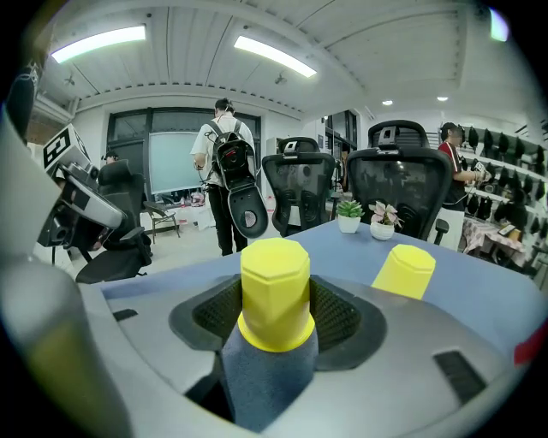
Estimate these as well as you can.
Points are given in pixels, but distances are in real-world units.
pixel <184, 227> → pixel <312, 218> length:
2.48 meters.
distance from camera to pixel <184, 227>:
2.25 meters.
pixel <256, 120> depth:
2.96 meters.
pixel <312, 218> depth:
1.00 meters.
